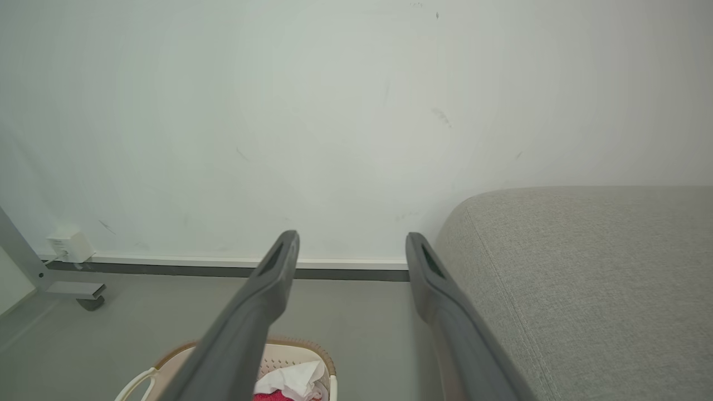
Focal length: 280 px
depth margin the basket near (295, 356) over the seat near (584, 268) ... 7.7 inches.
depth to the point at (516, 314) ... 10.3 inches.
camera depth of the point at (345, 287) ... 29.7 inches.
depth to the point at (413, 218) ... 25.7 inches.
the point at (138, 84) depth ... 21.4 inches.
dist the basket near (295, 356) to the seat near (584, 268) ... 16.9 inches.
